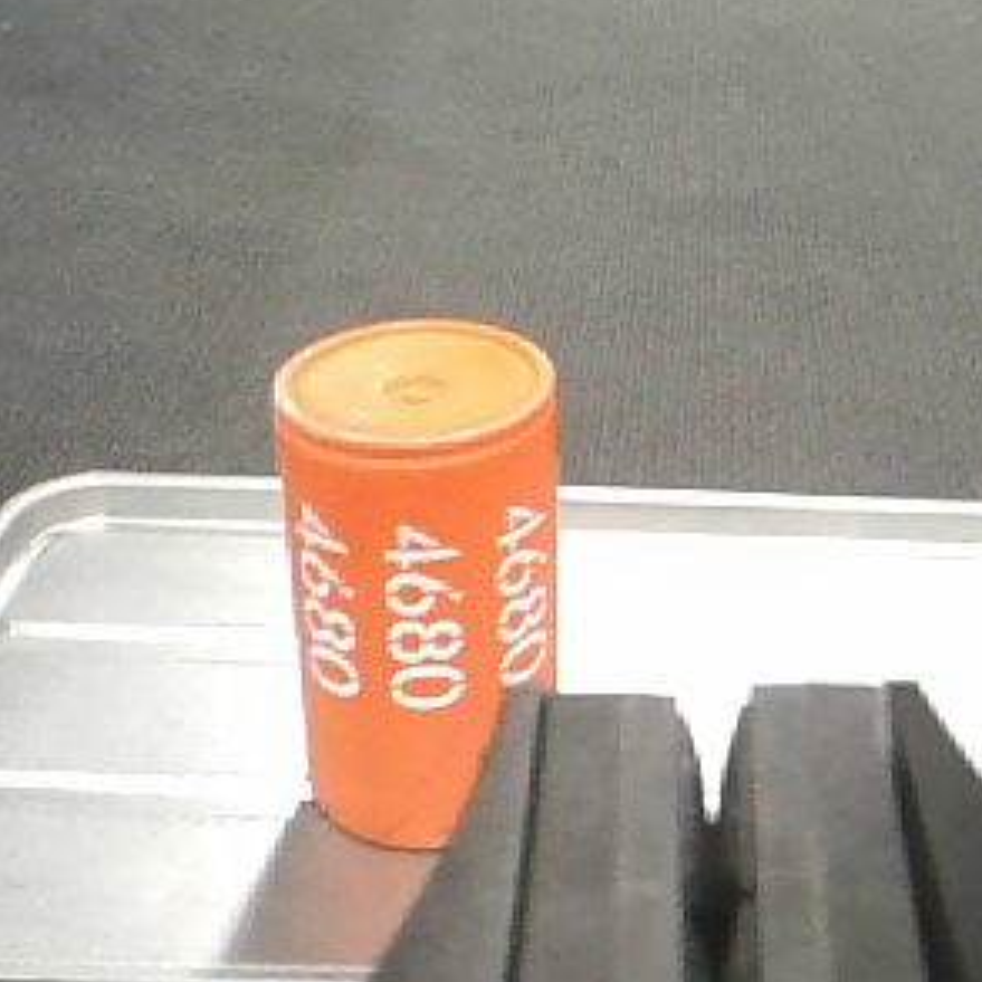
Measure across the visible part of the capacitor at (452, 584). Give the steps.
Real span: about 4.4 cm
Edge pixels: (295, 597), (556, 577)
Span in the image = sqrt((556 - 295)^2 + (597 - 577)^2) = 262 px
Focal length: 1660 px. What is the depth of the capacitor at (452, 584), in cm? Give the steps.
Depth = focal length * real span / span in the image = 1660 * 4.4 / 262 = 27.9 cm
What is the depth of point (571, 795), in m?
0.099
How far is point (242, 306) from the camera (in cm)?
49.0
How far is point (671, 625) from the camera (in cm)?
35.8
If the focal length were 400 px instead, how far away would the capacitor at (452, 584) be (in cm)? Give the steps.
Depth = focal length * real span / span in the image = 400 * 4.4 / 262 = 6.7 cm
